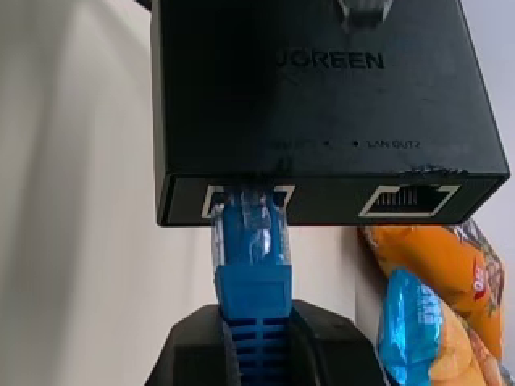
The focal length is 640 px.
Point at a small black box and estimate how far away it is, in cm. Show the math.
Location: (368, 125)
Opposite edges: (154, 92), (485, 92)
Span in the image = 485 - 154 = 331 px
Actual span ≈ 5.6 cm
Distance = focal length × actual span / span in the image = 640 × 5.6 / 331 = 10.8 cm
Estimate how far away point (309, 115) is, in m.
0.101
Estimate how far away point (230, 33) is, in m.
0.106
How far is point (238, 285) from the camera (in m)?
0.093
